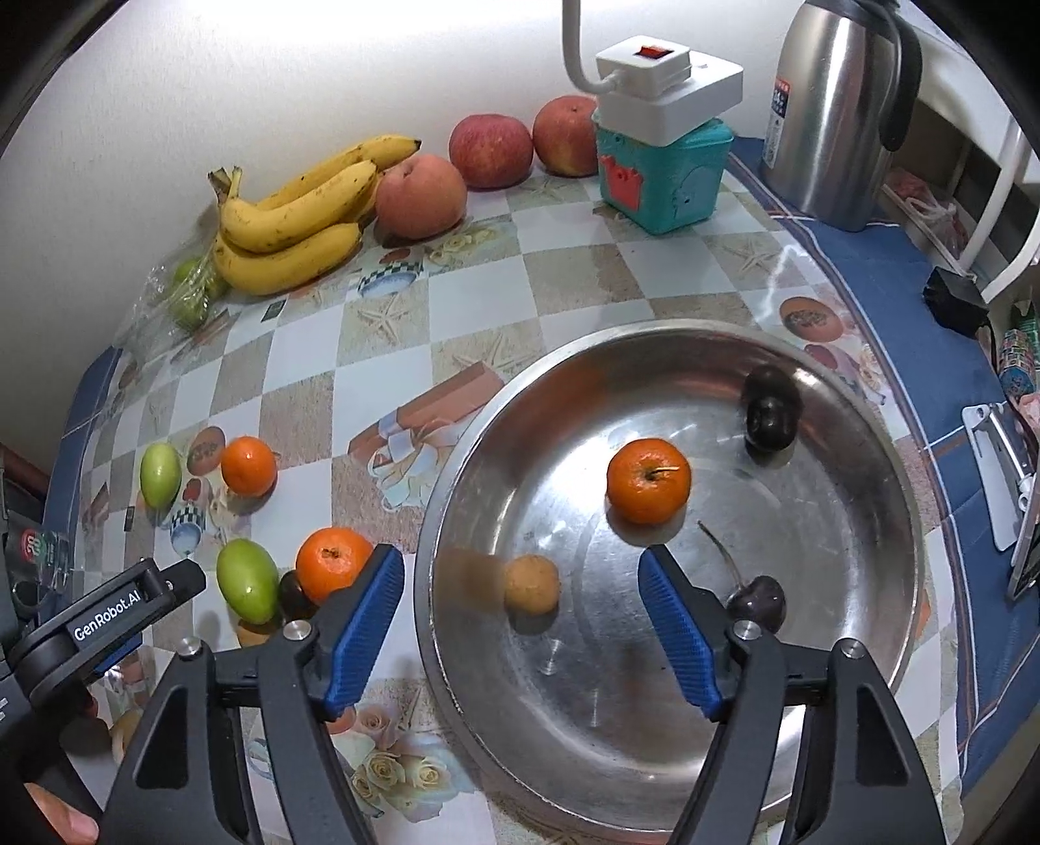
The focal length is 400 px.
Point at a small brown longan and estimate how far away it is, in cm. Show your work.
Location: (532, 576)
Edge pixels: (504, 585), (559, 585)
Size in the image = 559 − 504 = 55 px
Physical size ≈ 2.2 cm
Distance = focal length × physical size ÷ size in the image = 400 × 2.2 ÷ 55 = 16.0 cm
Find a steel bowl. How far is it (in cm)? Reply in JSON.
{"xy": [572, 717], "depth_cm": 14.5}
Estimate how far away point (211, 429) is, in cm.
24.5
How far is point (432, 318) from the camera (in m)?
0.241
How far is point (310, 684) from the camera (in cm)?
5.9
